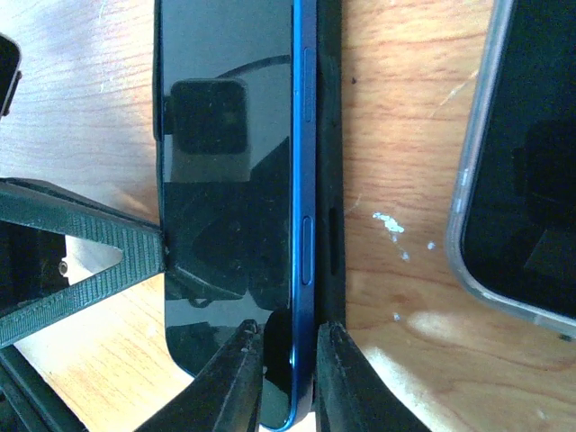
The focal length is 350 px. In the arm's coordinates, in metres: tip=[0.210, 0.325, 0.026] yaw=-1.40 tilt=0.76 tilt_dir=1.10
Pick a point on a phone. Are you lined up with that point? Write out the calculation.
Phone: pixel (235, 62)
Spot straight below the gripper: (296, 332)
Error right in the picture ≈ -0.023 m
Error up in the picture ≈ 0.078 m
Picture right, in the arm's axes = (cos(yaw), sin(yaw)) = (cos(-1.40), sin(-1.40)) = (0.170, -0.985)
Picture up, in the arm's axes = (-sin(yaw), cos(yaw)) = (0.985, 0.170)
Move = error right × picture right + error up × picture up = -0.023 × (0.170, -0.985) + 0.078 × (0.985, 0.170) = (0.073, 0.036) m
Goal = tip + move = (0.210, 0.325) + (0.073, 0.036) = (0.283, 0.361) m
Length of the move = √(0.073² + 0.036²) = 0.081 m
Lined up (within 0.02 m)? 0.081 ≥ 0.02, so no
